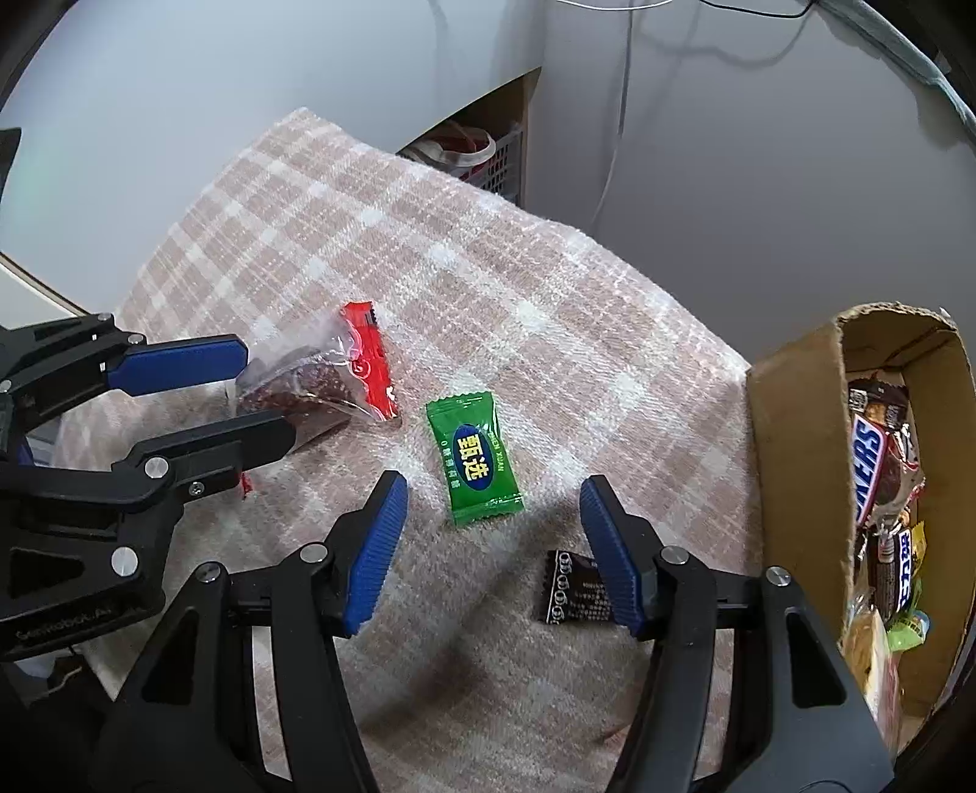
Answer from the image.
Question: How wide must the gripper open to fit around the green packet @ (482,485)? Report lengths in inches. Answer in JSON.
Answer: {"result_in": 0.8}

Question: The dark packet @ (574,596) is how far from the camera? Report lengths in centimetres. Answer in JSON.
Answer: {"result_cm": 11.1}

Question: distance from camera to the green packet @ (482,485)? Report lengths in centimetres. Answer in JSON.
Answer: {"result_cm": 12.5}

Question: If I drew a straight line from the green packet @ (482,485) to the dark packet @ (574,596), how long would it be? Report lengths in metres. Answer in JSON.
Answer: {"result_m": 0.051}

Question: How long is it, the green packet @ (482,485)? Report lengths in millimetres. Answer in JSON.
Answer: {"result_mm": 44}

